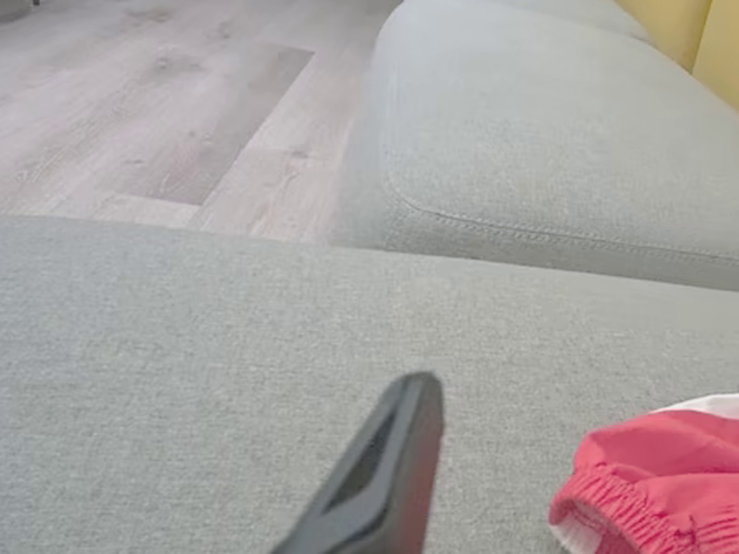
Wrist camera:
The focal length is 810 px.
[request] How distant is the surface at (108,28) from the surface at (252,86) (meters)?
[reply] About 0.465 m.
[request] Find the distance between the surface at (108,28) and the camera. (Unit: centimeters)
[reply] About 213.8 cm.
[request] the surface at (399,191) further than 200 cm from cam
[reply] No.
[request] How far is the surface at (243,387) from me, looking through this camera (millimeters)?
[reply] About 349 mm.
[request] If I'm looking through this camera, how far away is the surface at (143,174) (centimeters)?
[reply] About 141.9 cm.
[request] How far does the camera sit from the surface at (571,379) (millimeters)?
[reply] About 370 mm.
